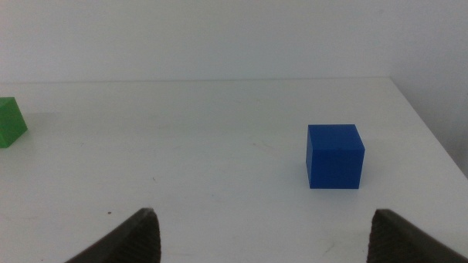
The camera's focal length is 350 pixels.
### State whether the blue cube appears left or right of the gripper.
Right

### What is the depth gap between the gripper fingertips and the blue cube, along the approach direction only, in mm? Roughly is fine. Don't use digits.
Two hundred twenty-two millimetres

